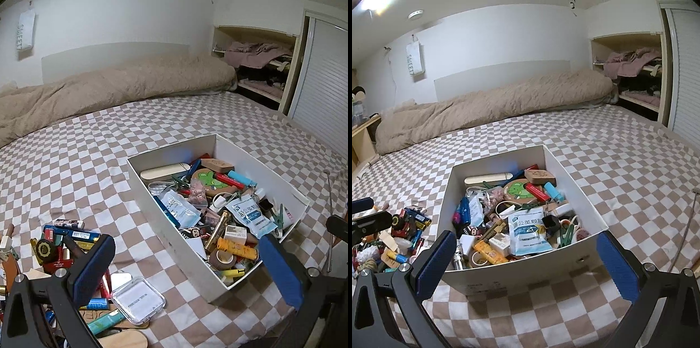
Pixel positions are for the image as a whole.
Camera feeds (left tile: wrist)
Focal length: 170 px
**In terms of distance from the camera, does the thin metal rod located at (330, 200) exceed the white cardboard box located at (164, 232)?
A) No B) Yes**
B

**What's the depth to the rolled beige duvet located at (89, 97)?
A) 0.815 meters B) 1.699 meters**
A

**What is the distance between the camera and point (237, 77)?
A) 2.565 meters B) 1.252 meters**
B

